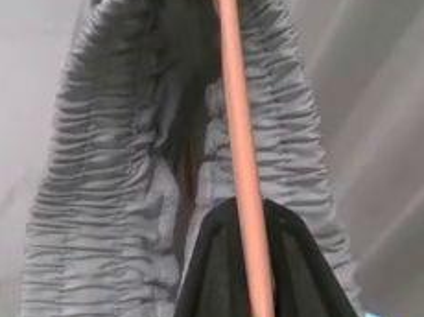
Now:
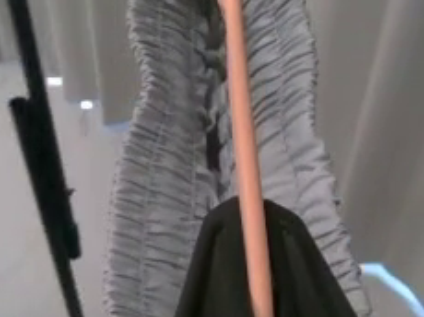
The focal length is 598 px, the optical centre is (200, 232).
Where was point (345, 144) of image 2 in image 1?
[402, 200]
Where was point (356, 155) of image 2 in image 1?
[408, 213]
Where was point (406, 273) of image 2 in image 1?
out of view
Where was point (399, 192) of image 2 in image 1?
out of view
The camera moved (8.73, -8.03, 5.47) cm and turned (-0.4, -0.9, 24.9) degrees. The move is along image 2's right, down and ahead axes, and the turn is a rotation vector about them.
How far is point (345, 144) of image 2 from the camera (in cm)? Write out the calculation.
Same point in image 1: (402, 200)
Lens distortion: small
Corrected for the turn = (402, 200) rotated by (0.4, 0.9, -24.9) degrees = (379, 111)
Disparity in x = 379 - 345 = 34 px
Pixels from centre = 379 - 200 = 179 px
Depth = (focal length × move right - pixels from centre × move ahead) / disparity = (598 × 8.73 - 179 × 5.47) / 34 = (5220.54 - 979.13) / 34 = 4241.41 / 34 = 124.7 cm
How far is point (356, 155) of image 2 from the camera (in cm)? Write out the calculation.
Same point in image 1: (408, 213)
Lens distortion: small
Corrected for the turn = (408, 213) rotated by (0.4, 0.9, -24.9) degrees = (390, 120)
Disparity in y = 120 - 155 = -35 px
Pixels from centre = 120 - 232 = -112 px
Depth = (focal length × move down - pixels from centre × move ahead) / disparity = (598 × (-8.03) - (-112) × 5.47) / (-35) = (-4801.94 - (-612.64)) / (-35) = -4189.3 / (-35) = 119.7 cm
